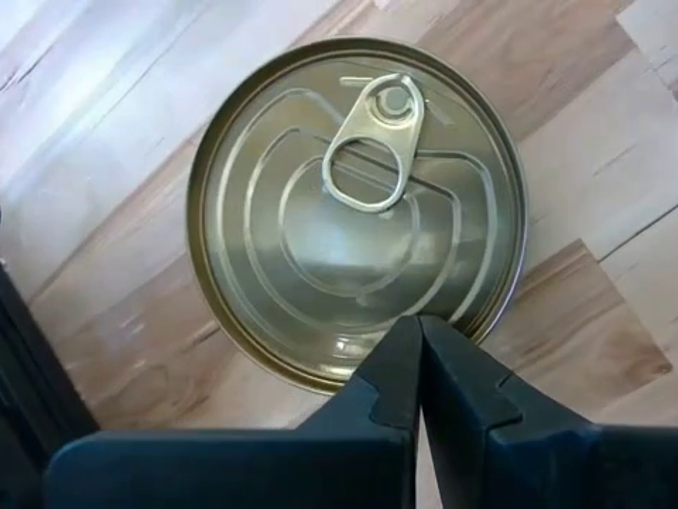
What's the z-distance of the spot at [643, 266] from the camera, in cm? 11.4 centimeters
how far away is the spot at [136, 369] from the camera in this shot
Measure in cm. 17.4 centimeters
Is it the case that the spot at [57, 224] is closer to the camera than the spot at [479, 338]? no
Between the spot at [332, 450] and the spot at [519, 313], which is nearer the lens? the spot at [332, 450]
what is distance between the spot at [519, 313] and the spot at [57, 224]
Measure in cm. 16.7 centimeters
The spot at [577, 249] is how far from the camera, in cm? 12.0 centimeters
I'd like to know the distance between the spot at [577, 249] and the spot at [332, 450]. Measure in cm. 10.9 centimeters
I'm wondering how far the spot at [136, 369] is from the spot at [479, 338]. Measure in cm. 12.6 centimeters
